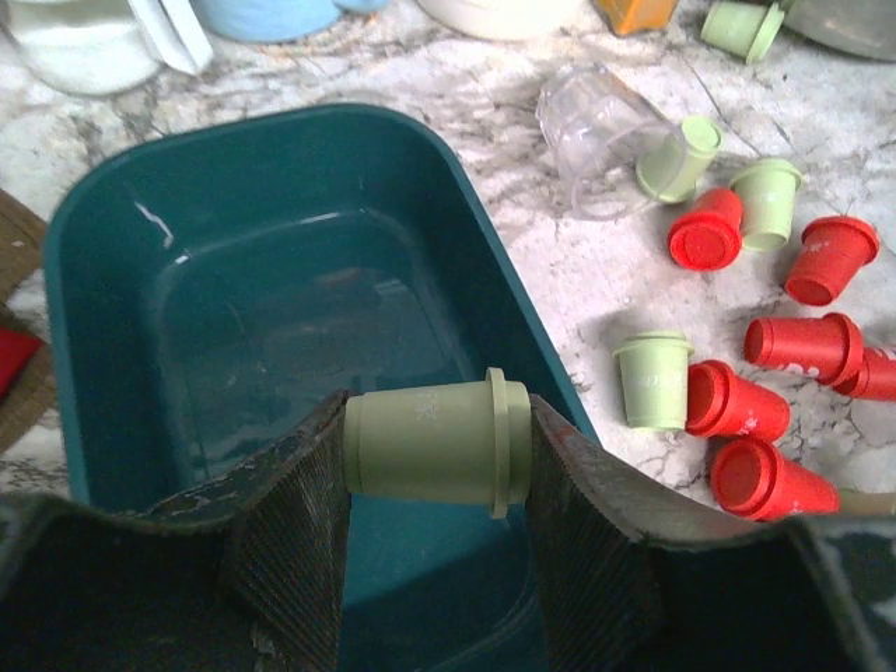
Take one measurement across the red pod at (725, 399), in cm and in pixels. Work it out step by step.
Real size ≈ 4.5 cm
Edge pixels: (688, 397), (787, 403)
Size in the image = √((787 - 688)² + (403 - 397)²) = 99 px
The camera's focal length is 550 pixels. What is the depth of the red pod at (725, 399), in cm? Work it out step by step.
Depth = focal length · real size / size in the image = 550 · 4.5 / 99 = 25.0 cm
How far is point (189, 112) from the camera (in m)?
0.313
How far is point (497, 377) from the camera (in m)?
0.138
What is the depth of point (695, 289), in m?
0.298
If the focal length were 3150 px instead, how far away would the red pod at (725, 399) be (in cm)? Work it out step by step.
Depth = focal length · real size / size in the image = 3150 · 4.5 / 99 = 143.2 cm
